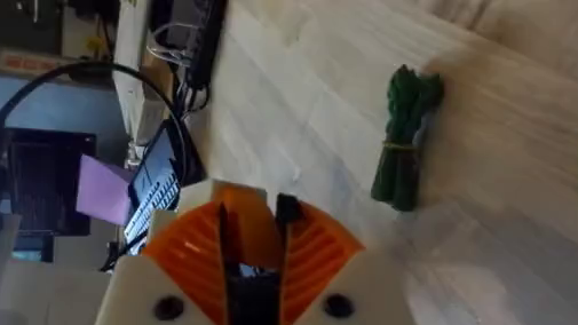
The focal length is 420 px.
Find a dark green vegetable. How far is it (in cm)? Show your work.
Location: (402, 136)
Edge pixels: (389, 203), (419, 74)
Apparent size = √((419 - 389)² + (203 - 74)²) = 132 px
True size ≈ 9.4 cm
Depth = focal length × true size / apparent size = 420 × 9.4 / 132 = 29.9 cm
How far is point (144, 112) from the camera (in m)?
1.625
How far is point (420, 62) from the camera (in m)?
0.314
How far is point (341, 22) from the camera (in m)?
0.409
